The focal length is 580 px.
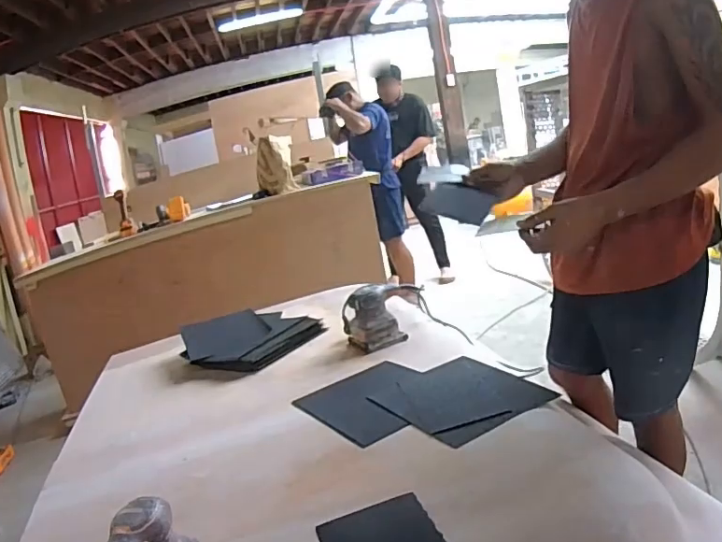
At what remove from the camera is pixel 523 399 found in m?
0.879

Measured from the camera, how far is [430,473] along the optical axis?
0.724 m

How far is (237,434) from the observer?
974 mm

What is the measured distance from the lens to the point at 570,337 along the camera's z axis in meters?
1.113

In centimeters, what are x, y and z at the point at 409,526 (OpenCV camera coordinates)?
(5.1, 29.8, 62.6)

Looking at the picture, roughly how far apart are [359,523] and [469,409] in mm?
310

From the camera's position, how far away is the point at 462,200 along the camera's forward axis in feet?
3.463

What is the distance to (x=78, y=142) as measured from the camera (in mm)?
7740

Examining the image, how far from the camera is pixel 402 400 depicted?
3.207ft

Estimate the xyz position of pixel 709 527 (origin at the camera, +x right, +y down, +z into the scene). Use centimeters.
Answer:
(49.5, 36.1, 65.2)

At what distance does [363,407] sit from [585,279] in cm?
45.2

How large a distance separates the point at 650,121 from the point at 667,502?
57.6 centimetres

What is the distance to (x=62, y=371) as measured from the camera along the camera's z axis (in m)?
2.555

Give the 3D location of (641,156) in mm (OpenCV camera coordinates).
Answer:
(432, -196, 823)

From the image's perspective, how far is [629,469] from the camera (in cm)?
67.3
